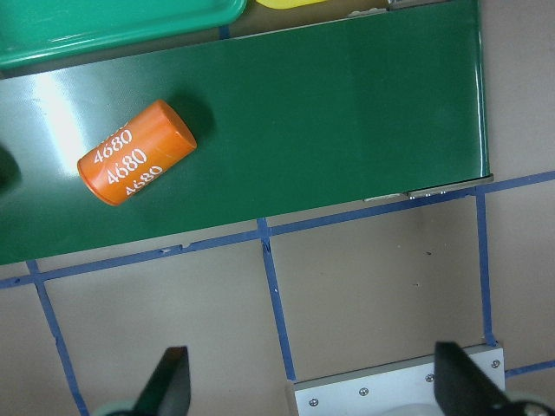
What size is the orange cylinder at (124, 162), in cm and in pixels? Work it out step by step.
Real size ≈ 9.1 cm
Edges: (89, 189), (181, 120)
Apparent size = √((181 − 89)² + (189 − 120)²) = 115 px
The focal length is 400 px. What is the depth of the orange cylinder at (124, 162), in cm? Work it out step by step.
Depth = focal length × real size ÷ apparent size = 400 × 9.1 ÷ 115 = 31.7 cm
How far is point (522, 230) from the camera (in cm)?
44.4
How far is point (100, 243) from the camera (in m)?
0.35
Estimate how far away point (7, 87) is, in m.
0.32
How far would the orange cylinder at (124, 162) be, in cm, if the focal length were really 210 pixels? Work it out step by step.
Depth = focal length × real size ÷ apparent size = 210 × 9.1 ÷ 115 = 16.6 cm
